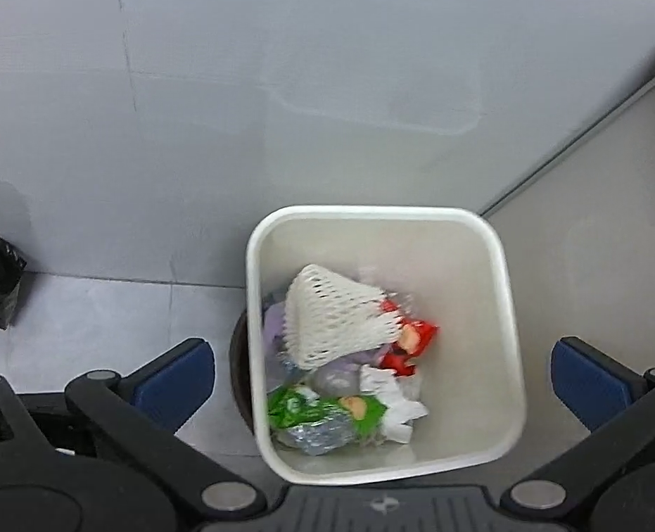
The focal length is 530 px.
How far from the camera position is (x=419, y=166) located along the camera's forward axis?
398 mm

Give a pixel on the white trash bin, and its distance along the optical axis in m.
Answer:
[504,309], 0.373 m

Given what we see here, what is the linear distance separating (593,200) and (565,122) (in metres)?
0.061

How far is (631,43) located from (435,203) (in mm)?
242

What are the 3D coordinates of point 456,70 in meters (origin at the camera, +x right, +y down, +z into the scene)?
(0.075, -0.116, 0.283)

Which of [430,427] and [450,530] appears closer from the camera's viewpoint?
[450,530]

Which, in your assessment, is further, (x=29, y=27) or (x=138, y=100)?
(x=138, y=100)

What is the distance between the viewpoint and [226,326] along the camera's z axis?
732 millimetres

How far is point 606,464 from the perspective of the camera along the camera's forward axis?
6.1cm

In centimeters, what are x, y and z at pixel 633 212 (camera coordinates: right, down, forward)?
(19.9, -3.2, 29.2)

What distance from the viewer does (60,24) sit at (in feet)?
0.752

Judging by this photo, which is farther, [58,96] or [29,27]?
[58,96]

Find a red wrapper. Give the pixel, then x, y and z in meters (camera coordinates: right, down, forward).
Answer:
[412, 345], at (0.077, 0.073, 0.463)

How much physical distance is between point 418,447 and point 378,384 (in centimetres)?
7.0

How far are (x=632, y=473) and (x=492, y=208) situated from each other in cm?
43.0

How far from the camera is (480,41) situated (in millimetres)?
258

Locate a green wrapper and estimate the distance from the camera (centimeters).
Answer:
(323, 412), 45.3 centimeters

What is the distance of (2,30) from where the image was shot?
0.736ft

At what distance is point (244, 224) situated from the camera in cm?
50.7

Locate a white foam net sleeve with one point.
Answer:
(335, 317)

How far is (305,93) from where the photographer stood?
0.304m
